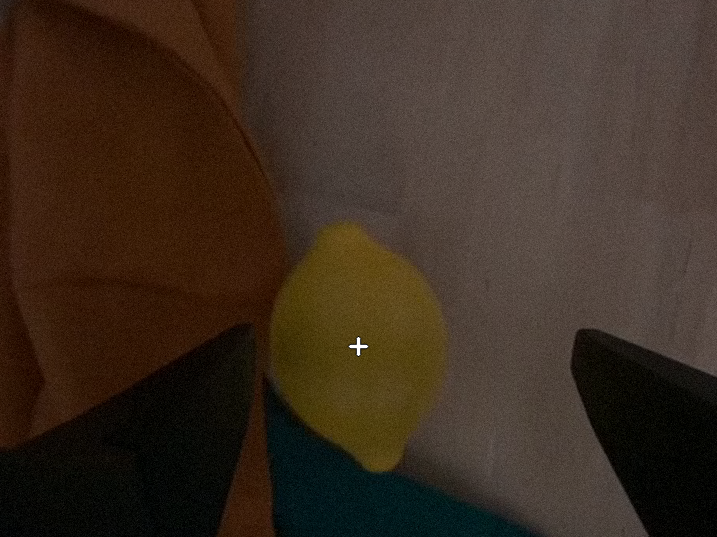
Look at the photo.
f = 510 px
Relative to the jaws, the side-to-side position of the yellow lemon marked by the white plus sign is 12 mm to the left.
